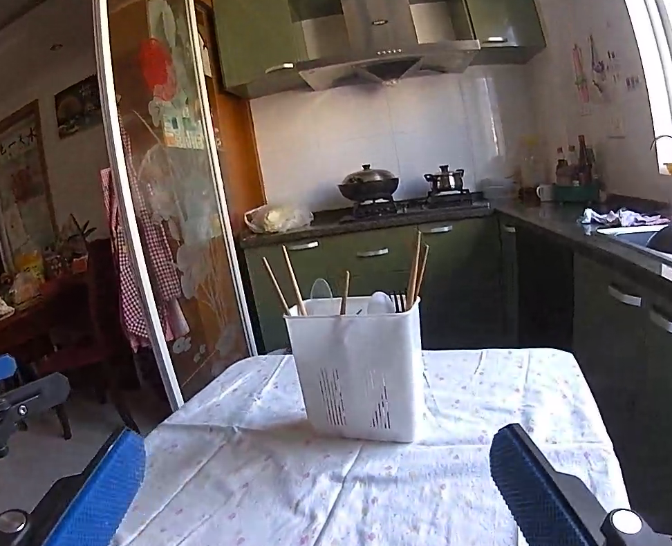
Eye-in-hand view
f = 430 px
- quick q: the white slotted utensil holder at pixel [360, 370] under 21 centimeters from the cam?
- no
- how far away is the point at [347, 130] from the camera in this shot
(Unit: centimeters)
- 247.3 centimeters
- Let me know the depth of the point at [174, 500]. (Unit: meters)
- 0.391 meters
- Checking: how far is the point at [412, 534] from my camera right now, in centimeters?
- 31.3 centimeters
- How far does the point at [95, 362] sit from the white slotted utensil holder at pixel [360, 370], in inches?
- 70.7 inches
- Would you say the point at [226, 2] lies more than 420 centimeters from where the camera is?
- no
